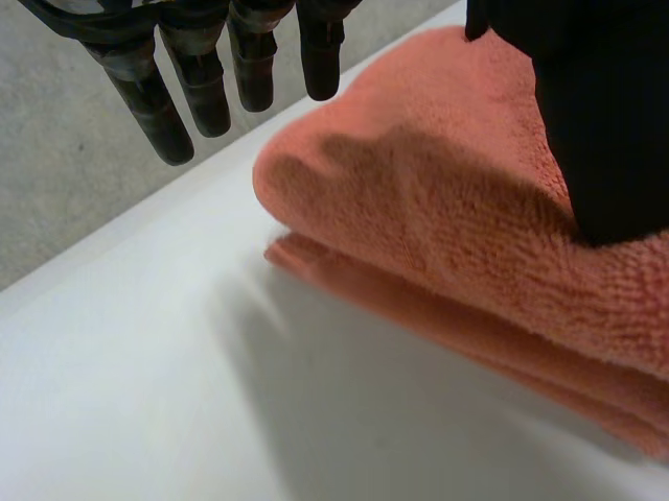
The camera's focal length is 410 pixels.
> How far is the point at 68,100 to the point at 47,281, in cm? Reply in plain English.
Estimated: 23.5 centimetres.
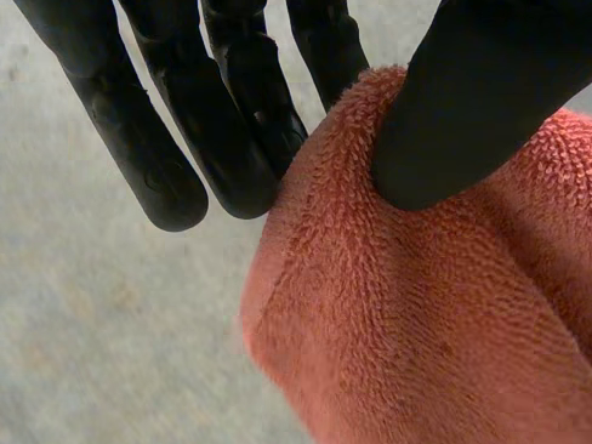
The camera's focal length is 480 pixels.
> How far is the point at 5,191 to the point at 17,222, in cm? Reply in plain English.
Estimated: 4.9 centimetres.
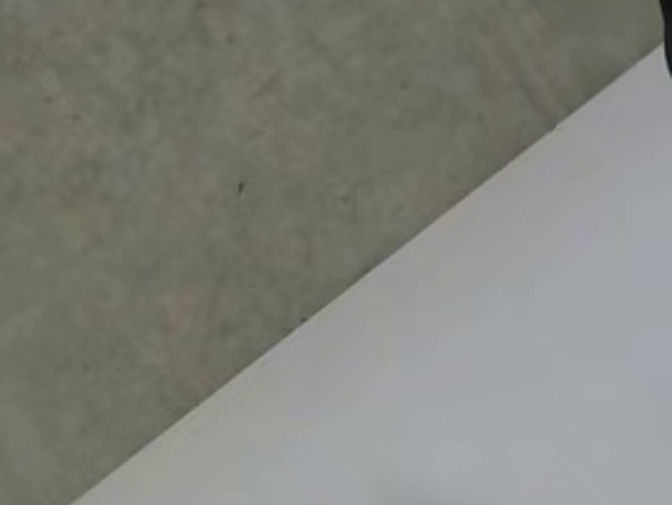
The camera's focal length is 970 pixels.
> How far is the point at 1,355 to the point at 626,11, in cm? Reply in plain English.
Estimated: 48.8 centimetres.
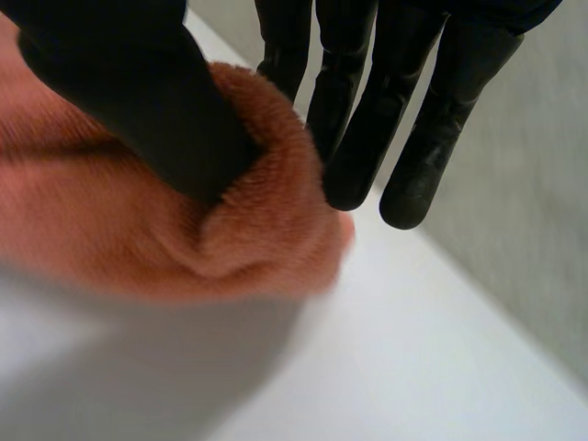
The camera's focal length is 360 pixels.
> How far is the point at 577,118 to the point at 548,221, in cm? Reply in plain English.
Estimated: 13.9 centimetres.
